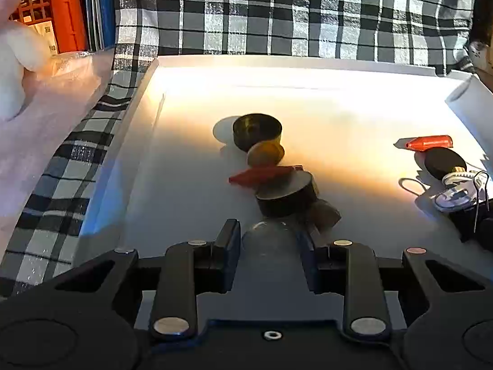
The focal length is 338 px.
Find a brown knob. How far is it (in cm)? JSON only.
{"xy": [266, 153], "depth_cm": 20.6}
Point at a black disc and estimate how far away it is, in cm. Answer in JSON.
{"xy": [288, 197], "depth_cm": 17.0}
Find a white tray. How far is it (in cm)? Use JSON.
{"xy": [342, 97], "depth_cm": 27.8}
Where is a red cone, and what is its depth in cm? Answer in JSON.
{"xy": [263, 175], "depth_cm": 19.6}
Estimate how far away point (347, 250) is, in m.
0.097
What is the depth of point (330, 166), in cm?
21.9
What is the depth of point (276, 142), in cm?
21.2
